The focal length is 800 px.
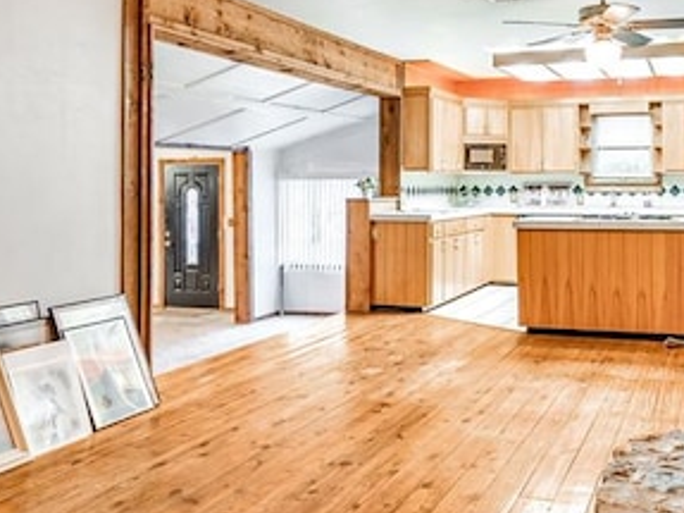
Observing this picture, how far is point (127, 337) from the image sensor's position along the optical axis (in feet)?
14.8

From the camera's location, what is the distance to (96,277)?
443 cm

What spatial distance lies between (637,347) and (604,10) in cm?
246

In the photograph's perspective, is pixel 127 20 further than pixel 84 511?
Yes

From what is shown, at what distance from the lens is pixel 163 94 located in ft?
22.7

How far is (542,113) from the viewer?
29.1 feet

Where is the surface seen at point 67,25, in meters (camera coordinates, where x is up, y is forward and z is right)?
(1.17, 4.12, -1.35)

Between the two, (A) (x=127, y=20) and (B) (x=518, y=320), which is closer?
(A) (x=127, y=20)

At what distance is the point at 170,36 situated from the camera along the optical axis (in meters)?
4.83

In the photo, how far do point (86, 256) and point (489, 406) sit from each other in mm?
2246

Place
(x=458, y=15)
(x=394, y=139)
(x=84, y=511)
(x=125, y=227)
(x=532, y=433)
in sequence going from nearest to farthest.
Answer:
1. (x=84, y=511)
2. (x=532, y=433)
3. (x=125, y=227)
4. (x=458, y=15)
5. (x=394, y=139)

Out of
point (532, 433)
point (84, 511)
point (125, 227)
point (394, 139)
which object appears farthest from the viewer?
point (394, 139)

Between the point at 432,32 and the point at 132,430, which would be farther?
the point at 432,32

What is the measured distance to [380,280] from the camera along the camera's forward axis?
741cm

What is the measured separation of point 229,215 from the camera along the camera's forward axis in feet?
33.7

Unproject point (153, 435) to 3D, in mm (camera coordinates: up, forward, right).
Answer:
(-835, 4080, -871)

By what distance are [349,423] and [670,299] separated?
285cm

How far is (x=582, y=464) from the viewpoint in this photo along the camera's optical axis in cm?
338

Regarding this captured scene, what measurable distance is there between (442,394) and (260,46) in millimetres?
2721

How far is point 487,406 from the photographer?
4295 mm

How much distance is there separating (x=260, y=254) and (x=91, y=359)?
5944 millimetres

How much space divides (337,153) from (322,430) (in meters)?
6.46

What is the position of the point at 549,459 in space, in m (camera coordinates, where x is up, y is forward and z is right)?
(-0.88, 3.47, 0.91)
